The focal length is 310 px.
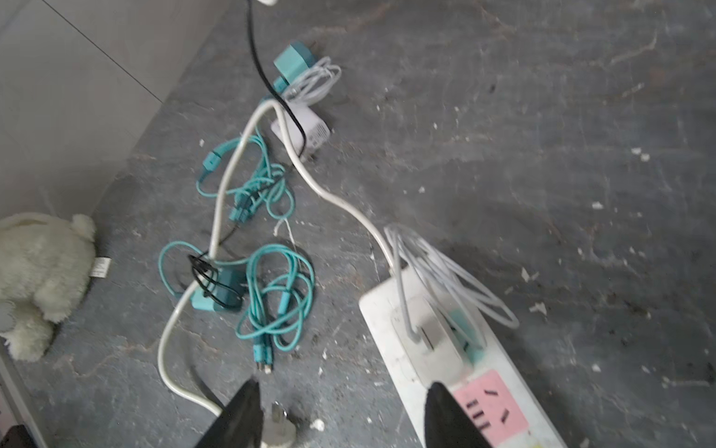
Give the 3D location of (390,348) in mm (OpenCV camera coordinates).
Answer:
(24, 88, 241)

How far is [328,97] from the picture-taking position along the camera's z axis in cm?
38.6

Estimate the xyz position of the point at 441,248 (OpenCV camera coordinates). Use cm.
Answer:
(7.3, 1.9, 28.0)

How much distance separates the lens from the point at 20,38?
0.411m

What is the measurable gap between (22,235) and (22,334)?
118 millimetres

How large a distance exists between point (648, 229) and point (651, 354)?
3.20 inches

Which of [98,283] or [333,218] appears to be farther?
[98,283]

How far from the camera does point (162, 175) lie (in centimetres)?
44.1

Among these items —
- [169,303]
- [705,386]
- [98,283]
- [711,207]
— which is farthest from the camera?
[98,283]

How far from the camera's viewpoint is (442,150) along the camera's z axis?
0.312 meters

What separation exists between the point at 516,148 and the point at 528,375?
176 mm

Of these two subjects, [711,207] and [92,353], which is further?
[92,353]

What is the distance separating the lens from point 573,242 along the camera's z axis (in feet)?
0.819

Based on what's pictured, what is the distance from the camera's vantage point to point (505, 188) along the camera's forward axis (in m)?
0.280

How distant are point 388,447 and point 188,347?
0.223m

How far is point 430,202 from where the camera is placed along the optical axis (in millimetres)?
298

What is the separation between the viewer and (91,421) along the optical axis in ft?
1.102

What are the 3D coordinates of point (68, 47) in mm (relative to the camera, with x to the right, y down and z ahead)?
(-444, -252, 455)

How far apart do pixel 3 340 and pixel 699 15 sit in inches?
34.86

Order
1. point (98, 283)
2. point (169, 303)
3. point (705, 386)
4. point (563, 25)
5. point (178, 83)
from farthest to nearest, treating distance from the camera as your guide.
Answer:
point (178, 83) > point (98, 283) > point (169, 303) > point (563, 25) > point (705, 386)

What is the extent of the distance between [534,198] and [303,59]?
303 mm

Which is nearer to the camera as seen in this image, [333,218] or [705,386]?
[705,386]

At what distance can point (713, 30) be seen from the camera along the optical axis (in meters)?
0.270
